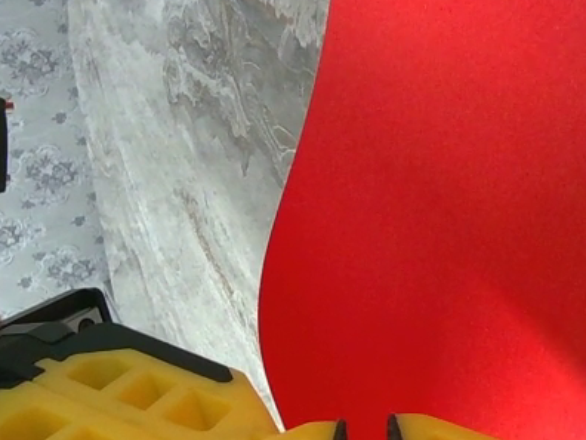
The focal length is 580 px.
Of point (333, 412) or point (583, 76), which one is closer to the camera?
point (583, 76)

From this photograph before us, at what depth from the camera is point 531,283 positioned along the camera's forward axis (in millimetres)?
100

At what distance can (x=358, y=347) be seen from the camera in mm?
162

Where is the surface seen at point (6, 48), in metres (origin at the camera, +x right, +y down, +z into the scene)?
(-0.273, -0.165, 0.587)

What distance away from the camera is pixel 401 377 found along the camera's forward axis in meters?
0.145

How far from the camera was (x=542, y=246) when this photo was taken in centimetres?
9.7

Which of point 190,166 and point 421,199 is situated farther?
point 190,166

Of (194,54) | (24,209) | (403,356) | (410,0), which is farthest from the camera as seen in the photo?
(24,209)

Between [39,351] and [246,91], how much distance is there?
0.364 ft

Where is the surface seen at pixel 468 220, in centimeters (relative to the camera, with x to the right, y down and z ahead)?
(3.5, 0.0, 11.2)

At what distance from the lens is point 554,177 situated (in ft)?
0.301

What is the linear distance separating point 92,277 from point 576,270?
672 mm

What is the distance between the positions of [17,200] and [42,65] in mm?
142

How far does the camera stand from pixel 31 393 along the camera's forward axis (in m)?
0.116

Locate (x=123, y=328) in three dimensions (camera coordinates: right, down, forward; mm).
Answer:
(-40, 26, 143)

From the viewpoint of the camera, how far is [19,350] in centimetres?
13.1

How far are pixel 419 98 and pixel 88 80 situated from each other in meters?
0.430

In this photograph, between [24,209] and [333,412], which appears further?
[24,209]

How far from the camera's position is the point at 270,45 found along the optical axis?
0.181 meters

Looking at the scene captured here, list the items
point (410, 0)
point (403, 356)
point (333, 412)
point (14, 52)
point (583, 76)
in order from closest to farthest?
point (583, 76)
point (410, 0)
point (403, 356)
point (333, 412)
point (14, 52)

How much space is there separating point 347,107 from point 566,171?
0.217 feet

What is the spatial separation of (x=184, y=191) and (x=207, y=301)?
0.190ft

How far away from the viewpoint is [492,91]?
100 mm
